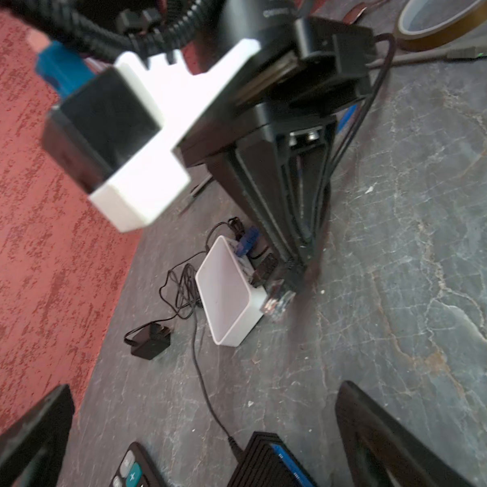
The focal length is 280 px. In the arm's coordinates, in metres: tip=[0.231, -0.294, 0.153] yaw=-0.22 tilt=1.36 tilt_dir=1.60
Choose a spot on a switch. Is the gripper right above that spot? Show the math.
Switch: pixel (270, 464)
Where the gripper would land: (386, 452)
Gap right in the picture ~ -0.066 m
Gap up in the picture ~ 0.000 m
Picture right, in the arm's axes = (cos(yaw), sin(yaw)) = (cos(-0.22), sin(-0.22)) = (0.976, -0.218)
Picture up, in the arm's axes = (-sin(yaw), cos(yaw)) = (0.218, 0.976)
Move = gap right * picture right + gap up * picture up = -0.066 * (0.976, -0.218) + 0.000 * (0.218, 0.976) = (-0.064, 0.014) m
Goal = tip + move = (0.231, -0.294) + (-0.064, 0.014) = (0.167, -0.280) m
Distance to move = sqrt((-0.064)**2 + 0.014**2) = 0.066 m
Lined up (within 0.02 m)? 0.066 >= 0.02, so no
